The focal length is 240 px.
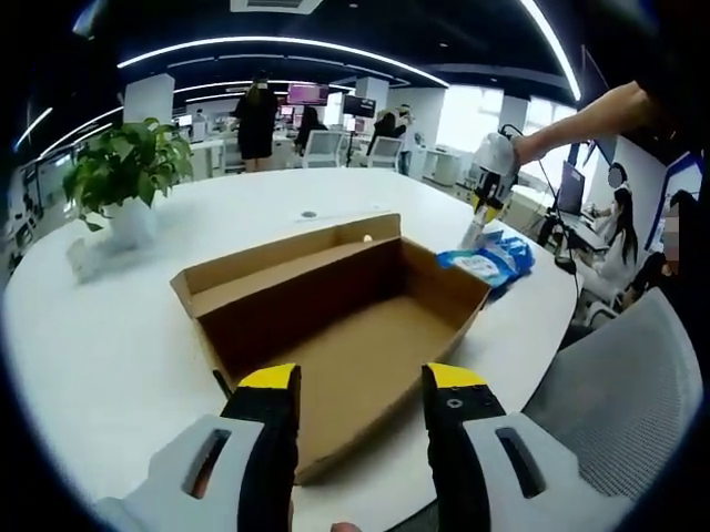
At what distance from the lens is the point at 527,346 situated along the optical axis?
29.3 cm

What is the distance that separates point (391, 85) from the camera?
215.61 inches

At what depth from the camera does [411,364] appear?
0.852 ft

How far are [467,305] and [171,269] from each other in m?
0.500

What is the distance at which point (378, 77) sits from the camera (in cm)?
498.9

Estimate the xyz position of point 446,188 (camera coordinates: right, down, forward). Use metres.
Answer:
(1.621, -1.462, 4.219)

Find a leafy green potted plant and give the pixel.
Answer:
(120,166)

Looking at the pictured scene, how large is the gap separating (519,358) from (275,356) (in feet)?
1.110

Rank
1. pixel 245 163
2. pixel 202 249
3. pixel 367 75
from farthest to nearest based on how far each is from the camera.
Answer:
pixel 367 75 > pixel 245 163 > pixel 202 249

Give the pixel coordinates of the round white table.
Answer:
(100, 355)

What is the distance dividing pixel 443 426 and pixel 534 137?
48.1 cm

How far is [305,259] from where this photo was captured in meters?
0.404

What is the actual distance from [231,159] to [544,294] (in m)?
3.256

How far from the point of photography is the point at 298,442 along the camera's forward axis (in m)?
0.164

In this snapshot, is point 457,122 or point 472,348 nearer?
point 472,348

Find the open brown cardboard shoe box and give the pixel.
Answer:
[333,321]

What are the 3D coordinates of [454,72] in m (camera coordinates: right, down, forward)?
(2.169, -4.572, 3.881)

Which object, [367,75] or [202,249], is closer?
[202,249]

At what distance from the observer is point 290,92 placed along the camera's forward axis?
2.546 metres

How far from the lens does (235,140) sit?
2.306 meters
